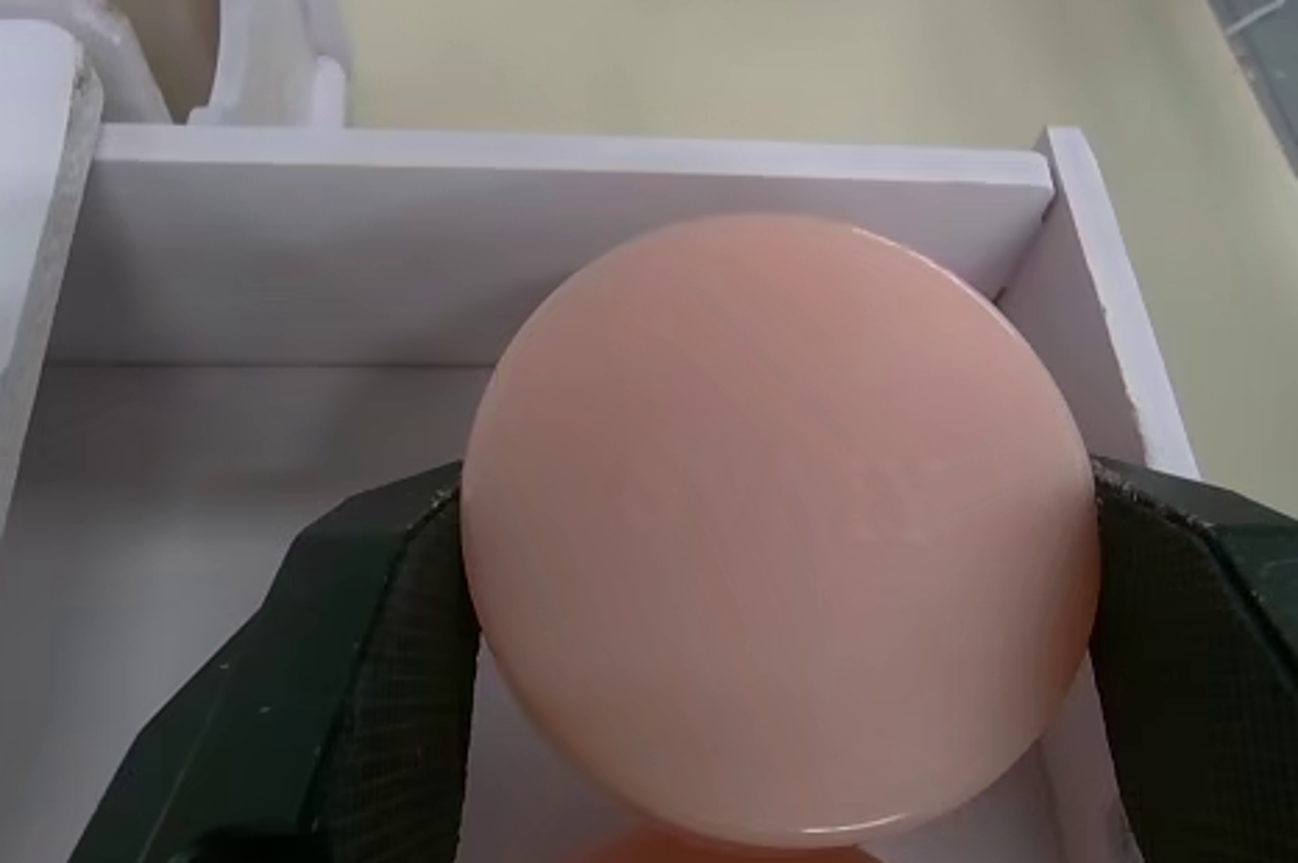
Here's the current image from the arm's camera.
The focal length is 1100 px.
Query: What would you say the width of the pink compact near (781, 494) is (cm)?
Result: 5.3 cm
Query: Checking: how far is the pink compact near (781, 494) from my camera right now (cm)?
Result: 8.9 cm
